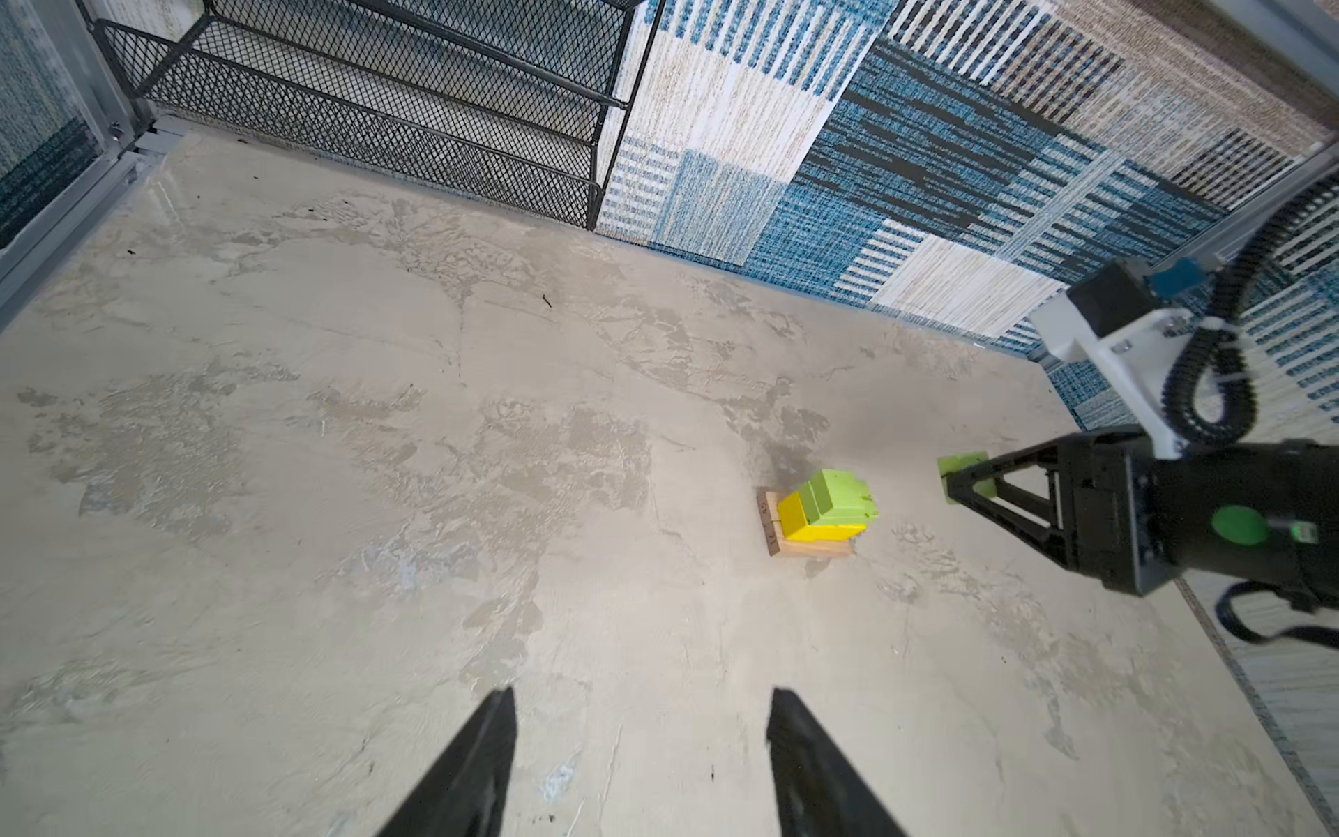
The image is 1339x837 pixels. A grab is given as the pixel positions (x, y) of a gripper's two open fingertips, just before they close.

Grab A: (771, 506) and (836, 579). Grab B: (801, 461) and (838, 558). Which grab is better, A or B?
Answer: B

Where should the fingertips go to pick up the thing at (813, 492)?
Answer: [[802, 474], [862, 543]]

